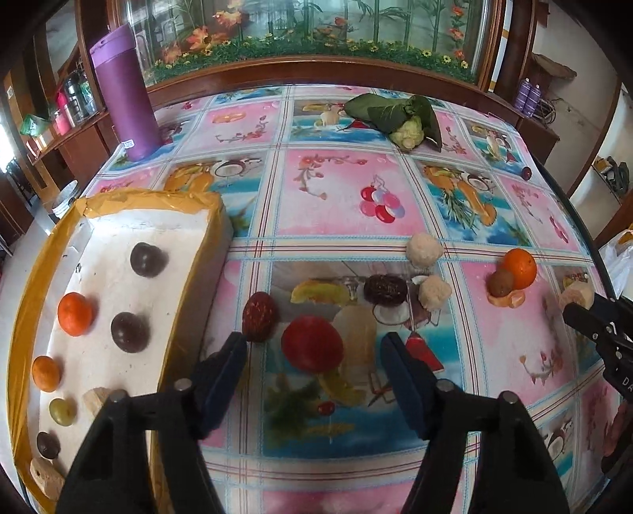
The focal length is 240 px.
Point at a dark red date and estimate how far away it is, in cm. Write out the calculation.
Position in the image: (259, 316)
Endpoints: (243, 310), (275, 326)
Span in the image = sqrt((275 - 243)^2 + (326 - 310)^2) = 36 px
True span ≈ 2.1 cm
Depth = focal length * true span / span in the image = 240 * 2.1 / 36 = 14.0 cm
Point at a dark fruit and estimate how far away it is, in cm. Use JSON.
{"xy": [385, 290], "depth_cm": 13.9}
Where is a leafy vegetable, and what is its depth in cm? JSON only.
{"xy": [404, 119], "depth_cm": 22.6}
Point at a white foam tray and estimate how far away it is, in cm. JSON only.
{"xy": [119, 198], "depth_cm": 15.3}
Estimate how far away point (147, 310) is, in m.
0.144
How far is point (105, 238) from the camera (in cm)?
17.4
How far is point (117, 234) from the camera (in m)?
0.176
